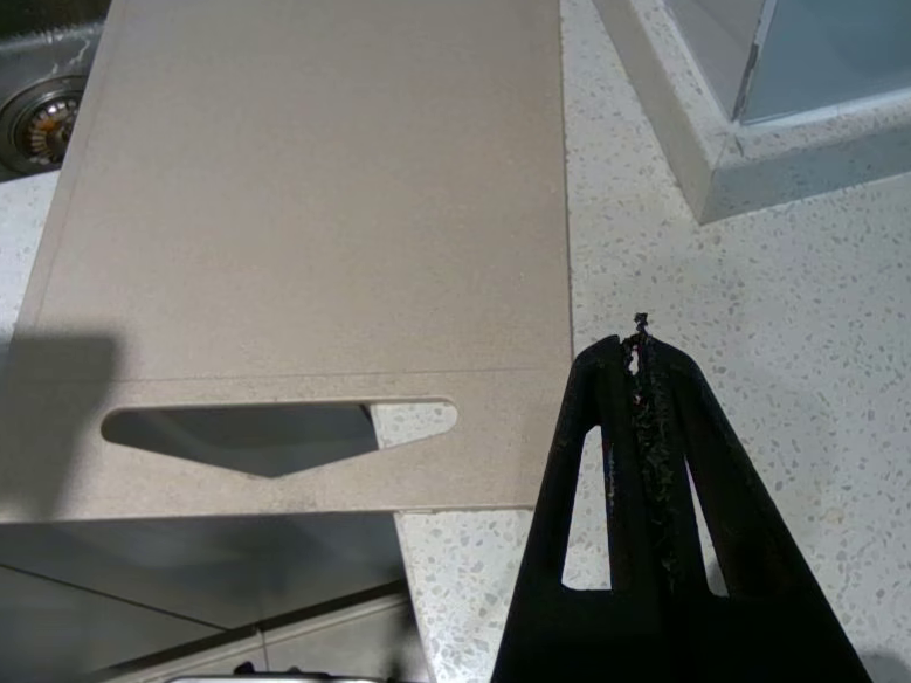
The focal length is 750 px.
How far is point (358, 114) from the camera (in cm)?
38.9
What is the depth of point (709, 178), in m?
0.33
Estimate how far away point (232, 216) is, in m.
0.36
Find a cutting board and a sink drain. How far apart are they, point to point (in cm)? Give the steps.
Cutting board: at (305, 245), depth: about 35.5 cm
Sink drain: at (35, 119), depth: about 72.0 cm
Offset in the image plane: about 43.4 cm
Depth offset = 72.0 - 35.5 = 36.5 cm
Total distance = sqrt(offset in the image plane^2 + depth offset^2) = sqrt(43.4^2 + 36.5^2) = 56.7 cm
